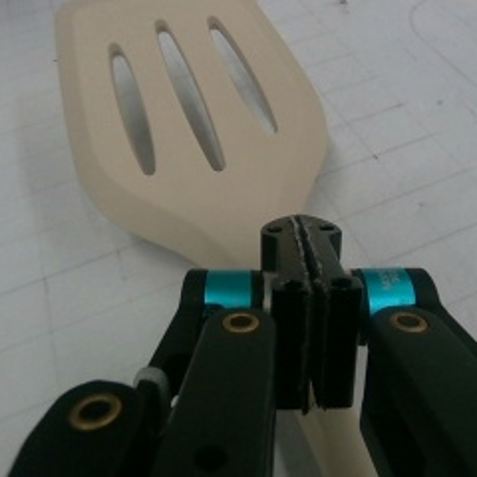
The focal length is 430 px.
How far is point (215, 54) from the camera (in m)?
0.14
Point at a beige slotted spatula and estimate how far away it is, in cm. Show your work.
Pixel: (197, 203)
Edges: (70, 134), (326, 134)
Span in pixels = 326 - 70 = 256 px
Actual span ≈ 7.8 cm
Depth = focal length × actual span / span in pixels = 430 × 7.8 / 256 = 13.1 cm
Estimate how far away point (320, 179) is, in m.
0.15
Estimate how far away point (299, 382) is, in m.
0.08
